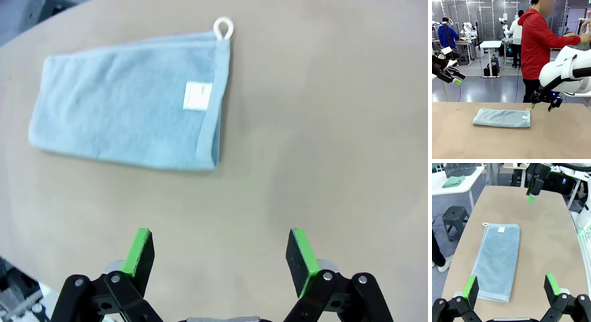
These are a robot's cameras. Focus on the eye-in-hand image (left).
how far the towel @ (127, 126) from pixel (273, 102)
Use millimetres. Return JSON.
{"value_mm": 197}
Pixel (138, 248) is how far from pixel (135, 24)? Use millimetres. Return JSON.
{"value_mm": 312}
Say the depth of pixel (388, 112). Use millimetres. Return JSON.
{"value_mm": 234}
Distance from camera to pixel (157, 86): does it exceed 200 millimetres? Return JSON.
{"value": true}
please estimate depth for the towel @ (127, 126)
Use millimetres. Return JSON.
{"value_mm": 318}
